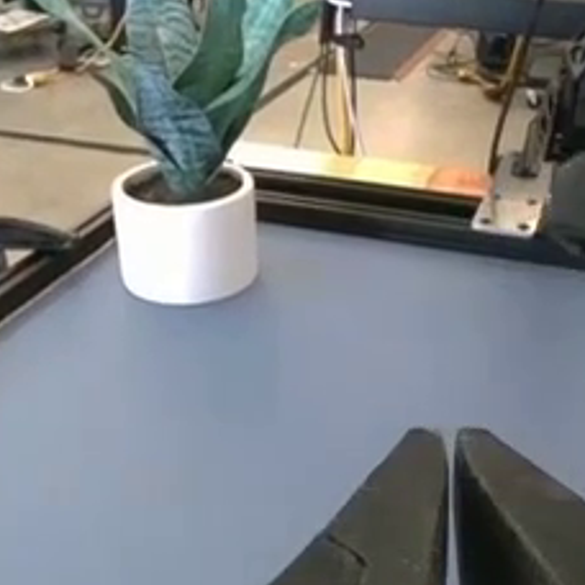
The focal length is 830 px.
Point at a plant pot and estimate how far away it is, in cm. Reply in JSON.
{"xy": [188, 245], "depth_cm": 57.3}
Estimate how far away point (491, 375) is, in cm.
52.9
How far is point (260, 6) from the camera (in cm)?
55.5
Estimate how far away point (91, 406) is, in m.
0.49
